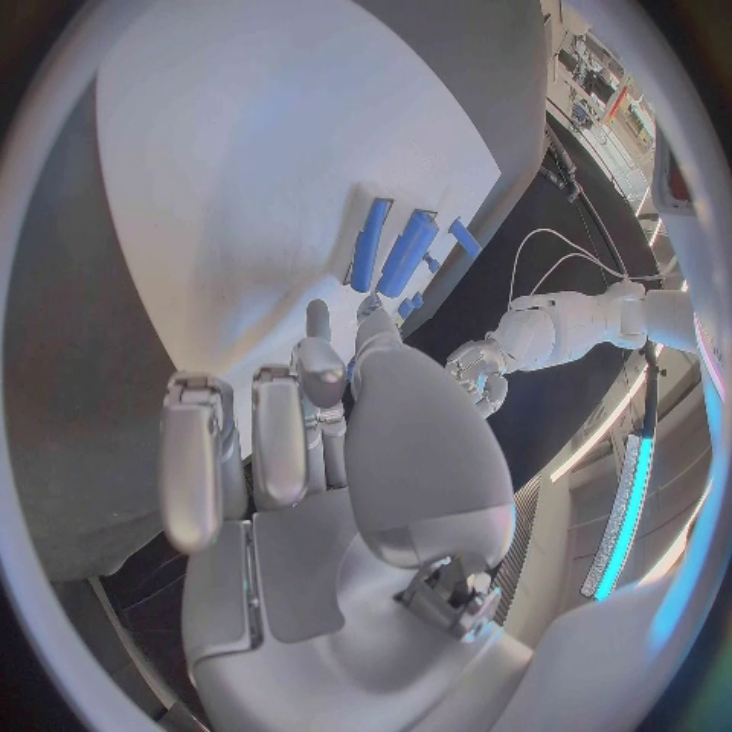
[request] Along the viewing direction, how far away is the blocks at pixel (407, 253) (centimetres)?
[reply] roughly 13.9 cm
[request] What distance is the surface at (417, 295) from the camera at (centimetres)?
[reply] roughly 31.7 cm
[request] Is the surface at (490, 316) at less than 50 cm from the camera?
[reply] no
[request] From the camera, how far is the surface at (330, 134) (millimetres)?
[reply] roughly 66 mm
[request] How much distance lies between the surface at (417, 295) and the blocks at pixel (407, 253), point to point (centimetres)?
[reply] roughly 19.0 cm
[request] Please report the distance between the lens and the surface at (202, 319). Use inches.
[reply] roughly 3.4 in
